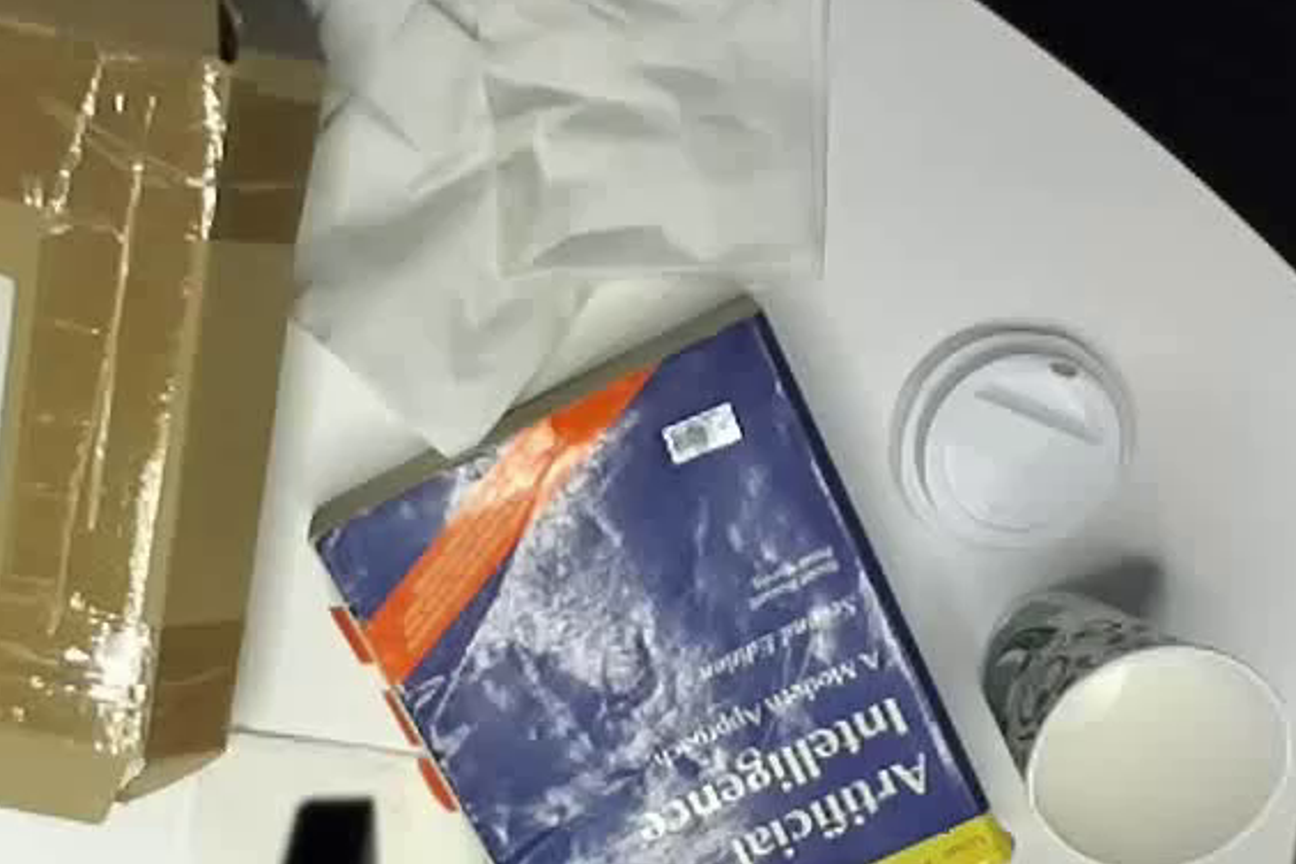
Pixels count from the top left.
To grasp the cup, the gripper must open about 4.2 inches.
